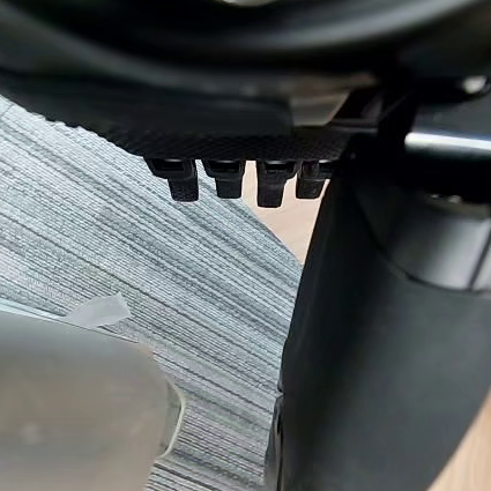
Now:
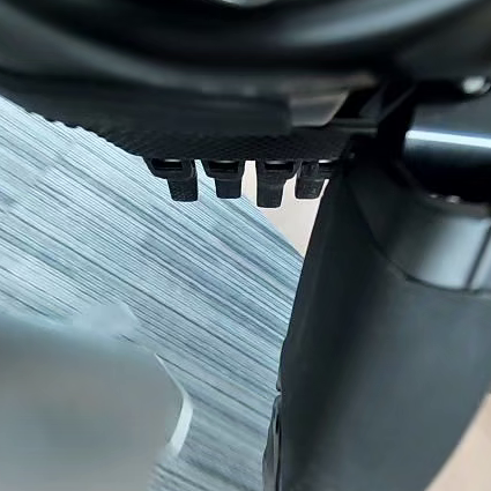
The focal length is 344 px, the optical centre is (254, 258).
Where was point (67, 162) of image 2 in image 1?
[7, 125]
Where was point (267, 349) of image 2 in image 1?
[236, 326]
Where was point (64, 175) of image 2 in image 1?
[4, 139]
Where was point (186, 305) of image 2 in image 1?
[149, 282]
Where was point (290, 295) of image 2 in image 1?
[259, 270]
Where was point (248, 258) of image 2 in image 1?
[215, 232]
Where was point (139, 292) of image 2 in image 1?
[96, 269]
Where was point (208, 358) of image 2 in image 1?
[175, 337]
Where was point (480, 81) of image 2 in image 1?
on the gripper
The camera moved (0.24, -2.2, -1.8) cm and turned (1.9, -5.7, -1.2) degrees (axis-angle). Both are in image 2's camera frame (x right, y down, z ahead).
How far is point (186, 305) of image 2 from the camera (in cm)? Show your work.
Same point in image 1: (149, 282)
Lens distortion: small
With the camera's turn undone = (149, 282) rotated by (-1.9, 5.7, 1.2) degrees = (185, 291)
Disparity in y = 291 − 305 = -14 px
Pixels from centre = 291 − 258 = 33 px
Depth = (focal length × move down − pixels from centre × move ahead) / disparity = (344 × (-2.2) − 33 × (-1.8)) / (-14) = (-756.8 − (-59.4)) / (-14) = -697.4 / (-14) = 49.8 cm
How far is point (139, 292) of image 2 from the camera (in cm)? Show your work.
Same point in image 1: (96, 269)
Lens distortion: small
With the camera's turn undone = (96, 269) rotated by (-1.9, 5.7, 1.2) degrees = (135, 277)
Disparity in y = 277 − 292 = -15 px
Pixels from centre = 277 − 258 = 19 px
Depth = (focal length × move down − pixels from centre × move ahead) / disparity = (344 × (-2.2) − 19 × (-1.8)) / (-15) = (-756.8 − (-34.2)) / (-15) = -722.6 / (-15) = 48.2 cm
